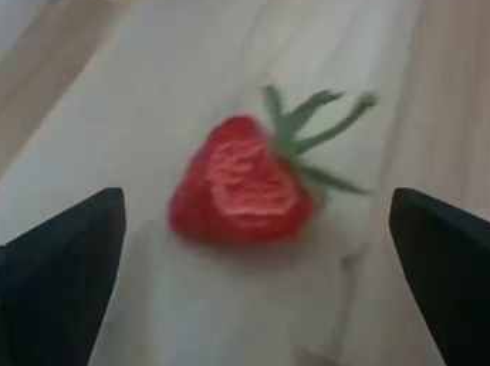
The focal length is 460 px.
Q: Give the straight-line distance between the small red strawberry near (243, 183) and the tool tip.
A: The fingertips are 8 millimeters from the small red strawberry near (243, 183).
